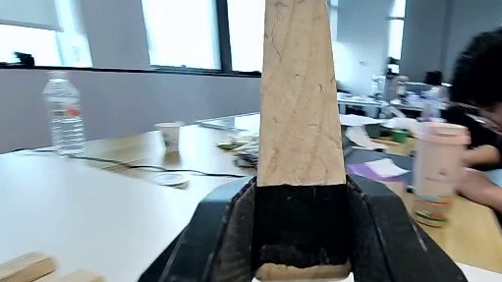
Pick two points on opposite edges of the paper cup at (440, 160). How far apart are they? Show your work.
Actual size ≈ 19.6 cm
Endpoints: (434, 226), (444, 123)
Size in pixels = √((444 − 434)² + (226 − 123)²) = 103 px
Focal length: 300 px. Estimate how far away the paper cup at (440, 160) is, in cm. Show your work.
Depth = focal length × actual size ÷ size in pixels = 300 × 19.6 ÷ 103 = 57.1 cm
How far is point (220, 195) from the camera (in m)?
0.08
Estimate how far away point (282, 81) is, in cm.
11.0
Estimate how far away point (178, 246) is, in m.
0.06
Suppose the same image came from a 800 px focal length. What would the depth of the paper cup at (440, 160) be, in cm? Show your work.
Depth = focal length × actual size ÷ size in pixels = 800 × 19.6 ÷ 103 = 152.2 cm
